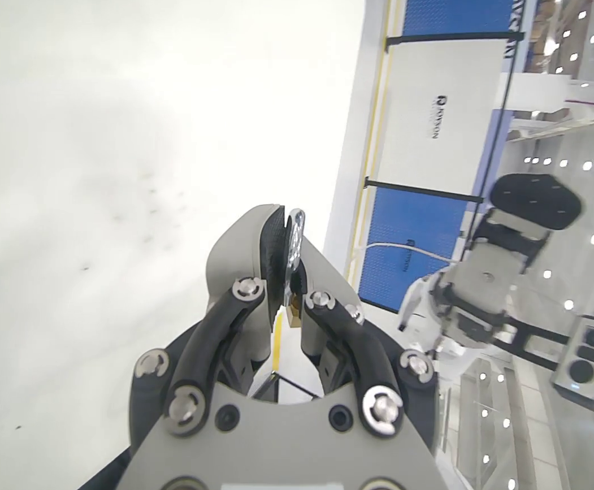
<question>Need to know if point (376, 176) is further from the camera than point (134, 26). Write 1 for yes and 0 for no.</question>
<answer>1</answer>
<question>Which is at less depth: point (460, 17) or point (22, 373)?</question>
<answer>Point (22, 373) sits closer.</answer>
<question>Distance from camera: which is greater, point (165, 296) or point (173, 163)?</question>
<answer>It would be point (165, 296).</answer>
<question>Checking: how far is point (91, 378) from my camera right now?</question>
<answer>The camera is 22.8 centimetres from point (91, 378).</answer>
